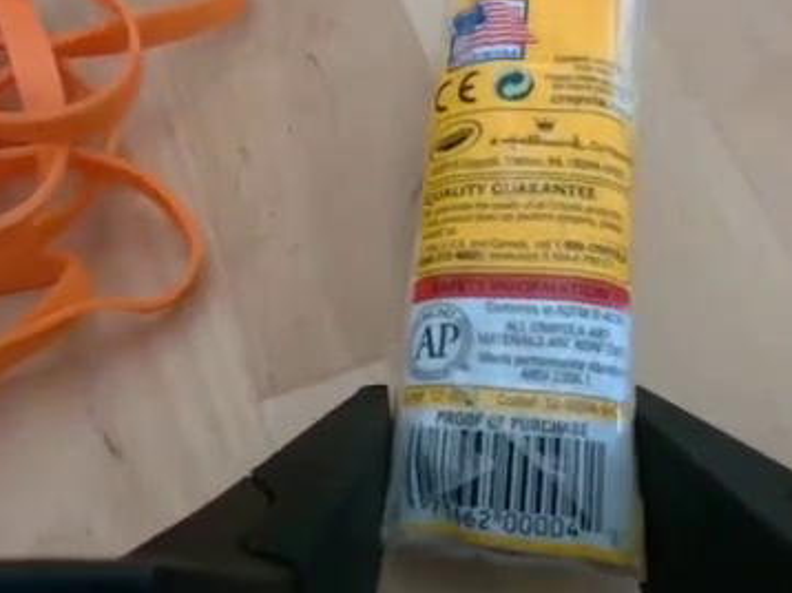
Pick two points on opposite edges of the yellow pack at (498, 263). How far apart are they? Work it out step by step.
True size ≈ 2.8 cm
Edges: (417, 261), (632, 267)
Size in the image = √((632 − 417)² + (267 − 261)²) = 215 px
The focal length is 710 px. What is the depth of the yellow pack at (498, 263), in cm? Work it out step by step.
Depth = focal length × true size / size in the image = 710 × 2.8 / 215 = 9.2 cm
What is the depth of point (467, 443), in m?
0.086
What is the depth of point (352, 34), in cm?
14.1
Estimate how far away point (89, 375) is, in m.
0.112
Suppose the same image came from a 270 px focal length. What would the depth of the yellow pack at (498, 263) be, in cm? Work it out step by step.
Depth = focal length × true size / size in the image = 270 × 2.8 / 215 = 3.5 cm
